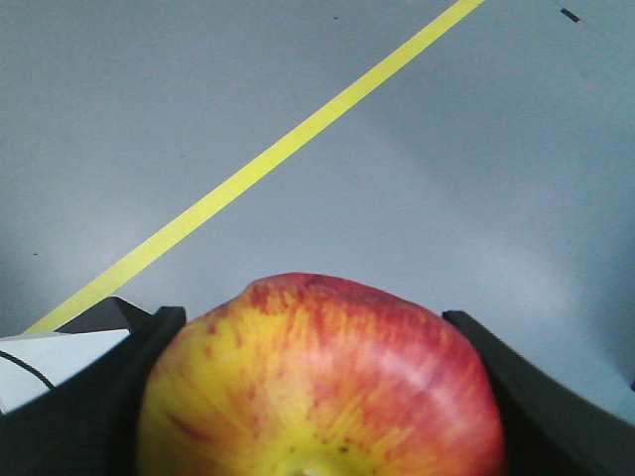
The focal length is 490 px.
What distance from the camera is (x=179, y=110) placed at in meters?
1.34

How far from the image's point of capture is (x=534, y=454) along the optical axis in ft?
0.26

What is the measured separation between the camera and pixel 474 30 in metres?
1.52

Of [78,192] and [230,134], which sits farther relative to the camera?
[230,134]

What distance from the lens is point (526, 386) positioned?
0.09m

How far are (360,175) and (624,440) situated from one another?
122.5cm

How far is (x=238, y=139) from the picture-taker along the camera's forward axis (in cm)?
131.4

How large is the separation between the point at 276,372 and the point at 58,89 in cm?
149.5

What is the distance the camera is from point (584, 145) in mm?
1358

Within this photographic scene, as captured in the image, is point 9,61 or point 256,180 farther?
point 9,61

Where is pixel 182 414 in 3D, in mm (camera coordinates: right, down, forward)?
(-23, 33, 83)

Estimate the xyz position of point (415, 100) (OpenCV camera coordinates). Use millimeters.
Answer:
(280, -339, 1397)

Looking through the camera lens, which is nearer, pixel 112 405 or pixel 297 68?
pixel 112 405

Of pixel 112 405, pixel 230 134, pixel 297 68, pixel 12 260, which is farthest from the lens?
pixel 297 68

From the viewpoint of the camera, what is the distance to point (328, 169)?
1.29 m

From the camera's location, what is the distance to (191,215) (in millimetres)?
1214

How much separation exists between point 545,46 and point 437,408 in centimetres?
167.4

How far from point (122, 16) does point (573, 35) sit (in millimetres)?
1377

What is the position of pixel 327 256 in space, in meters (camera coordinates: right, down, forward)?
(0.027, 0.090, 1.190)

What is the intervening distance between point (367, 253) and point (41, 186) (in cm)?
82.3

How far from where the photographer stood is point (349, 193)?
126.3 centimetres

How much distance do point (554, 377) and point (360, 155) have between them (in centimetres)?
70.2

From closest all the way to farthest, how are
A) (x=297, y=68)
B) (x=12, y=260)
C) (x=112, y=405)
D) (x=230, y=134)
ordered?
1. (x=112, y=405)
2. (x=12, y=260)
3. (x=230, y=134)
4. (x=297, y=68)
